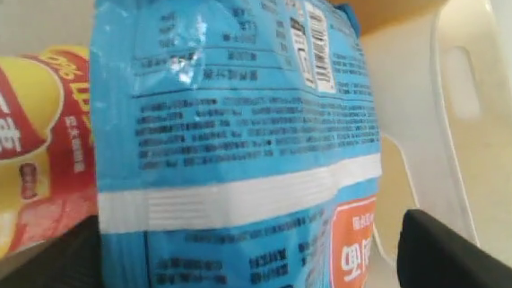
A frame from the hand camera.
the blue packet distance (gripper tips): 4 cm.
